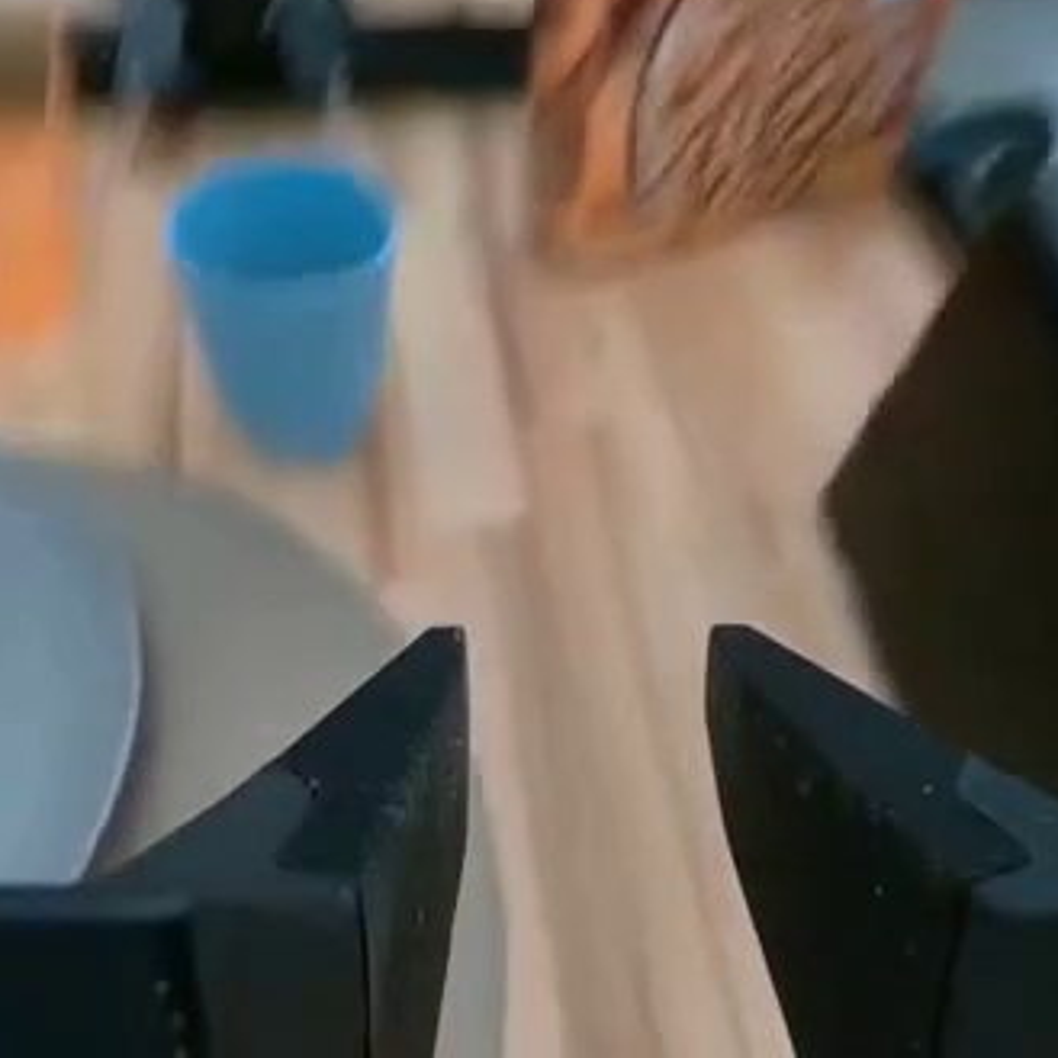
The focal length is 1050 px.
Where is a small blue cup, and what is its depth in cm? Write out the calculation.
Location: (284, 220)
Opposite edges: (281, 159), (281, 458)
Apparent span = 458 - 159 = 299 px
Physical span ~ 11.1 cm
Depth = focal length * physical span / apparent span = 1050 * 11.1 / 299 = 39.0 cm
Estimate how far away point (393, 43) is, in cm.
59.4
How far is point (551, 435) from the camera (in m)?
0.431
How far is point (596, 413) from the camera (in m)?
0.441
